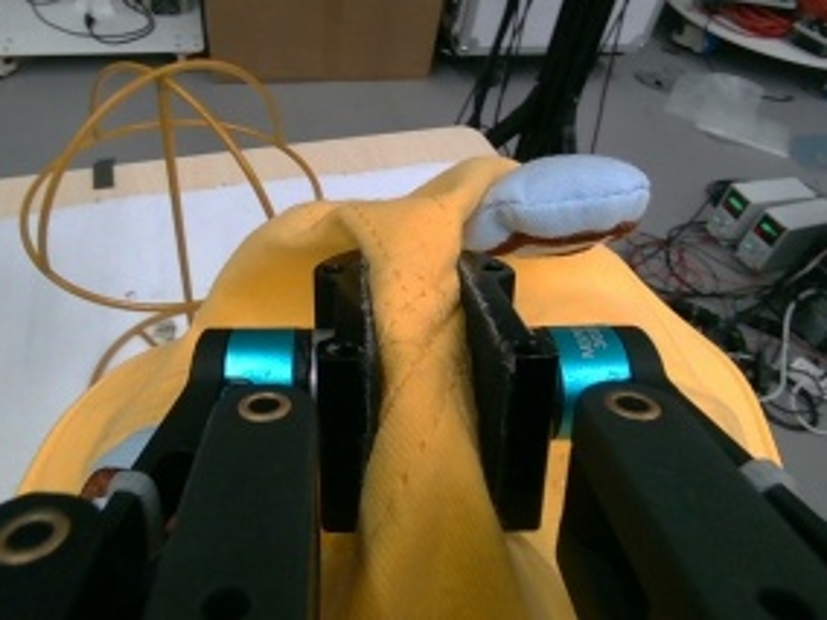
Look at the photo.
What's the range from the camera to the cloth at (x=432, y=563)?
7.4 cm
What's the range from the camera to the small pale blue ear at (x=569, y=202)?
12.0 cm
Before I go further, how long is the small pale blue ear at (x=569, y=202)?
3.2 cm
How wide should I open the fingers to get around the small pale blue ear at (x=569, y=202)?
1.8 cm
